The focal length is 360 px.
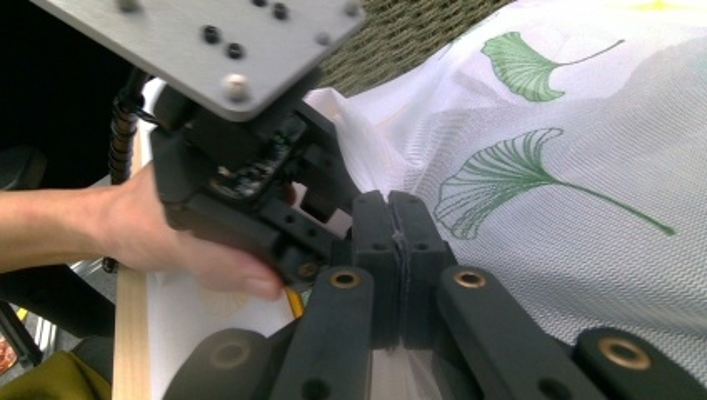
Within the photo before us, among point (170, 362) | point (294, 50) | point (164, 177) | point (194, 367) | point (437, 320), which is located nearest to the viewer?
point (194, 367)

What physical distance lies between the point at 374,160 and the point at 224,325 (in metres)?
0.140

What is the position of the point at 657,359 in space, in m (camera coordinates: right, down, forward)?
(0.044, 0.023, 0.052)

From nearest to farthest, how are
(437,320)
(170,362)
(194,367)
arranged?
(194,367), (437,320), (170,362)

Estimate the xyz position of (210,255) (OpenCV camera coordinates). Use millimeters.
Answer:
(-55, 22, 140)

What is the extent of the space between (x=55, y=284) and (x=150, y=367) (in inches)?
11.57

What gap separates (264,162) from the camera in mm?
138

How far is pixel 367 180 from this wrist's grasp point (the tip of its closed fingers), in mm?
47

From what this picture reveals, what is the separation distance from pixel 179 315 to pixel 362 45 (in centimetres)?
22.8

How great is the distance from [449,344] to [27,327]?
5.382 feet

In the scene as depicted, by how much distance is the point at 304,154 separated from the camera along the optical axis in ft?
0.511

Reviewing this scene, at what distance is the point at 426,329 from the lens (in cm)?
7.9

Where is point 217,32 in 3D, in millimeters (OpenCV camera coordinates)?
(-34, -41, 89)

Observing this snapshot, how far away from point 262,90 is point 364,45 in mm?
202

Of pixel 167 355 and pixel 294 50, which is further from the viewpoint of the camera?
pixel 167 355

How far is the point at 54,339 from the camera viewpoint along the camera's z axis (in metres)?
1.119

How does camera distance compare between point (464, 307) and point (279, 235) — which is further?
point (279, 235)

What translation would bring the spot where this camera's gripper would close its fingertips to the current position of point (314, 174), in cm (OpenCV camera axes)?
(-2.6, -1.8, 4.8)

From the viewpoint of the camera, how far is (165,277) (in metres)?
0.260

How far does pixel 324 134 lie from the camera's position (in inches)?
6.29

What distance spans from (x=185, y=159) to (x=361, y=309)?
0.096m

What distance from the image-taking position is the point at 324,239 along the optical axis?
143 mm

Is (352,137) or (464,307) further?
(352,137)

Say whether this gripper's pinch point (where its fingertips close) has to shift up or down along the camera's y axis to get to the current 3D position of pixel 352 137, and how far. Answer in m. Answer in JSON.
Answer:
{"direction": "up", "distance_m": 0.034}

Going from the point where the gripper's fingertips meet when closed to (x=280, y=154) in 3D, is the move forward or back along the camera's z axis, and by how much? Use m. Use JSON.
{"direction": "forward", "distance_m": 0.030}

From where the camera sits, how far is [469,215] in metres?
0.180

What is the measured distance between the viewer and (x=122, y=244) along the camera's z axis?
168mm
